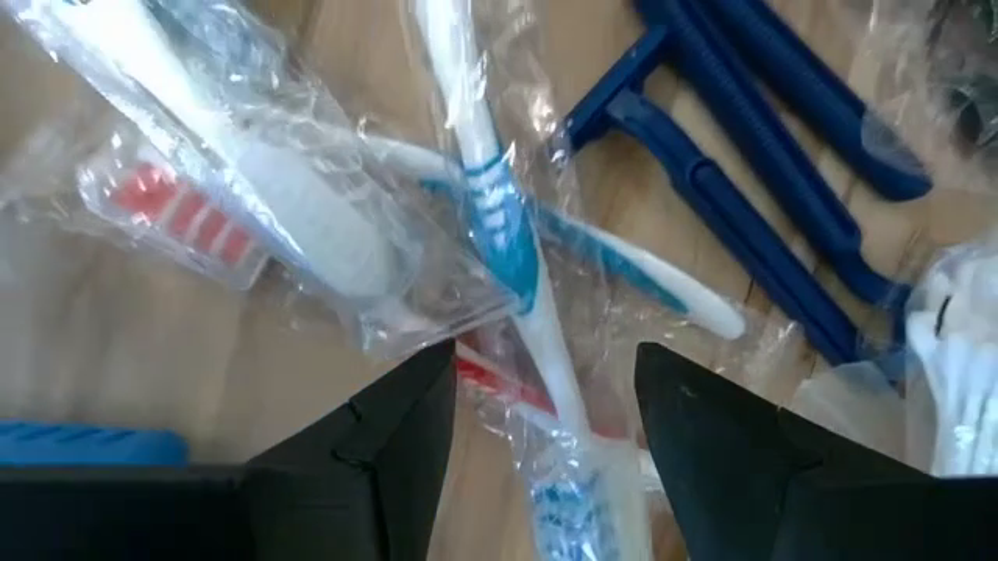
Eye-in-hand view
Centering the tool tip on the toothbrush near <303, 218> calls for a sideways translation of 4.6 cm left.
